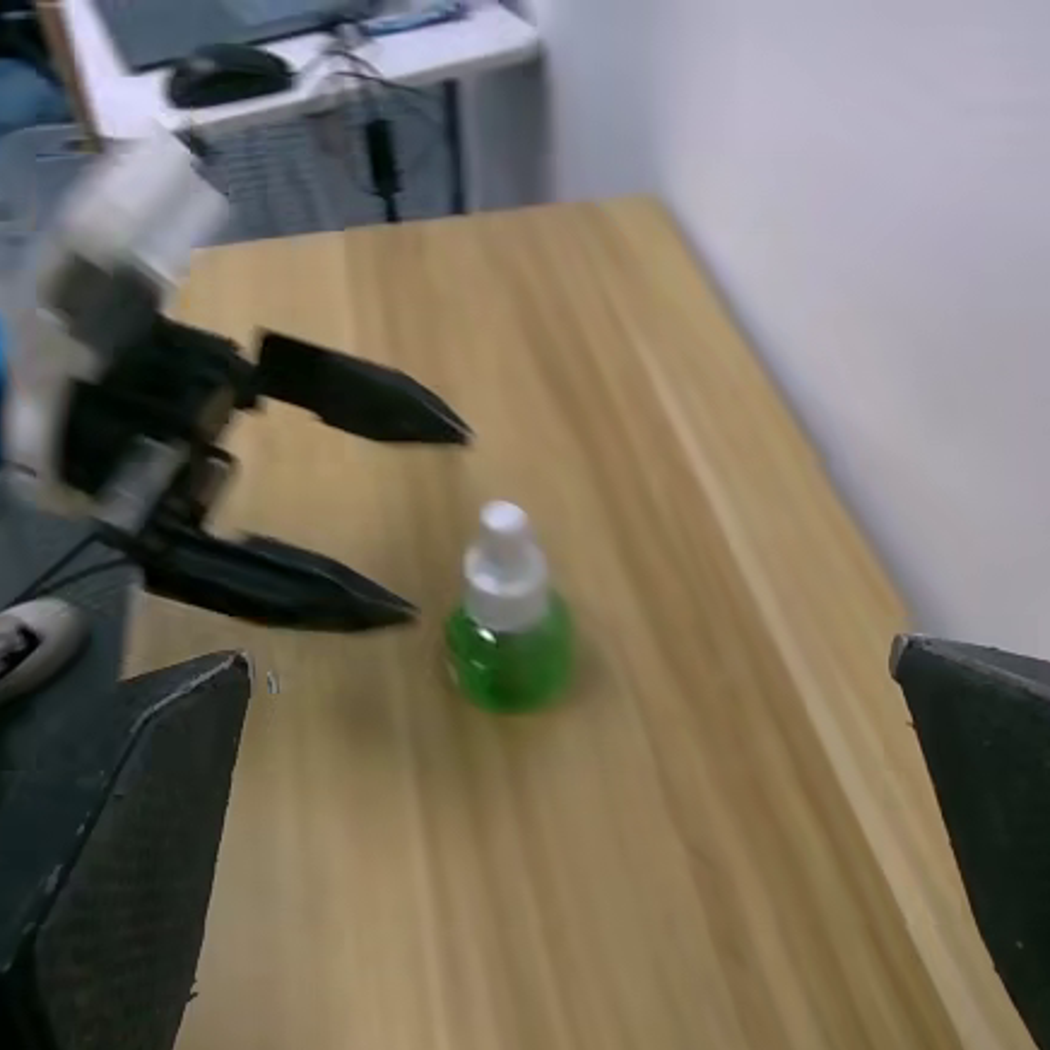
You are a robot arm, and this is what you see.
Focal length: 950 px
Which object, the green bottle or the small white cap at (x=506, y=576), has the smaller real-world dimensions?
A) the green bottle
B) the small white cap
B
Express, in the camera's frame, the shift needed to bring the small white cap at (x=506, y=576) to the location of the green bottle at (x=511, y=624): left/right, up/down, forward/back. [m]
0.002 m to the right, 0.016 m down and 0.013 m forward.
